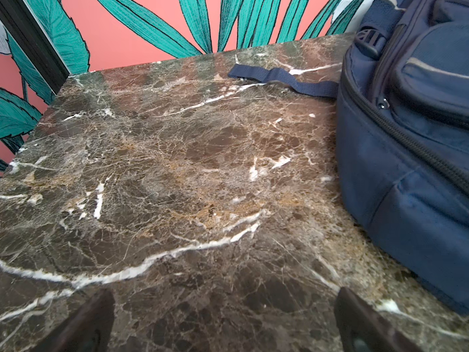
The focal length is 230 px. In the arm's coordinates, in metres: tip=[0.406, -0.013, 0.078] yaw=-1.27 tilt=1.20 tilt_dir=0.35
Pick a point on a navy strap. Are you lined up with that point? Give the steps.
Navy strap: at (325, 88)
Going straight down, the gripper lands at: (234, 330)
Offset right in the image ≈ 0.120 m
Offset up in the image ≈ 0.219 m
Image right, in the arm's axes = (cos(yaw), sin(yaw)) = (cos(-1.27), sin(-1.27)) = (0.296, -0.955)
Image up, in the arm's axes = (-sin(yaw), cos(yaw)) = (0.955, 0.296)
Move = offset right * image right + offset up * image up = 0.120 * (0.296, -0.955) + 0.219 * (0.955, 0.296) = (0.245, -0.050) m
New position = tip + move = (0.406, -0.013) + (0.245, -0.050) = (0.651, -0.063) m
Length of the move = sqrt(0.245^2 + (-0.050)^2) = 0.250 m
Lined up (within 0.02 m)? 0.250 >= 0.02, so no
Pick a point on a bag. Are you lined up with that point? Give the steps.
Bag: at (444, 128)
Going straight down, the gripper lands at: (234, 330)
Offset right in the image ≈ 0.153 m
Offset up in the image ≈ 0.096 m
Image right, in the arm's axes = (cos(yaw), sin(yaw)) = (cos(-1.27), sin(-1.27)) = (0.296, -0.955)
Image up, in the arm's axes = (-sin(yaw), cos(yaw)) = (0.955, 0.296)
Move = offset right * image right + offset up * image up = 0.153 * (0.296, -0.955) + 0.096 * (0.955, 0.296) = (0.137, -0.118) m
New position = tip + move = (0.406, -0.013) + (0.137, -0.118) = (0.543, -0.131) m
Length of the move = sqrt(0.137^2 + (-0.118)^2) = 0.181 m
Lined up (within 0.02 m)? 0.181 >= 0.02, so no
